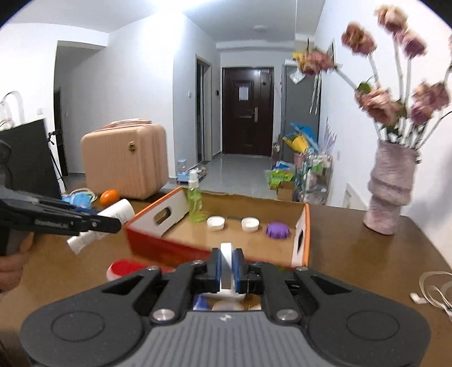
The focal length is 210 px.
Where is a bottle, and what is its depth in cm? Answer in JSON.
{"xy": [193, 195], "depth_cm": 49.8}
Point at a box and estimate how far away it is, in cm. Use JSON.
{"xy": [286, 187], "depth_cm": 226.1}
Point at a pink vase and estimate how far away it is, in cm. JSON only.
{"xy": [393, 172], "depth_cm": 38.4}
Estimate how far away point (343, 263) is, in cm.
36.7
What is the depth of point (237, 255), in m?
0.13
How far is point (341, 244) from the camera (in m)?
0.42
